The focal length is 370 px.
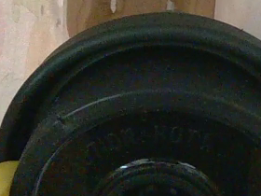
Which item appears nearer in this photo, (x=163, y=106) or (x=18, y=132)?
(x=163, y=106)

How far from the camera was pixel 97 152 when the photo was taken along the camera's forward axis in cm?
7.6

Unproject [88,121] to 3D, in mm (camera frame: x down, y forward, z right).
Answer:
(4, 73, -8)

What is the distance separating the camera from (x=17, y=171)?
7.9 centimetres

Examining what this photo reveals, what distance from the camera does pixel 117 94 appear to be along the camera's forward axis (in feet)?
0.23

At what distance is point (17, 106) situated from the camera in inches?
3.56

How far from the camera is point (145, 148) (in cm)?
7.6

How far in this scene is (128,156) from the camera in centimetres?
7.6

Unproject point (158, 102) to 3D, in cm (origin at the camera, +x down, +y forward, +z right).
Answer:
(0.1, 7.0, 0.5)

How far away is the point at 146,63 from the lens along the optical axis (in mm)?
79

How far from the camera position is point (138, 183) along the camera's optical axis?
7.6 centimetres

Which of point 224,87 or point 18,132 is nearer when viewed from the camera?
point 224,87

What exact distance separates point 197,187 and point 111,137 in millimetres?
20

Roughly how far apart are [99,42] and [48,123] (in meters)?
0.02

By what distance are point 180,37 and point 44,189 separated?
43 mm

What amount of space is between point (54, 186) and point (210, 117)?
3.5cm

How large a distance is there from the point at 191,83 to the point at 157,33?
0.01 meters

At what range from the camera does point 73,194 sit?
0.262 ft

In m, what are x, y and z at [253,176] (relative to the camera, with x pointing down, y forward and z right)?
(0.016, 0.075, 0.025)
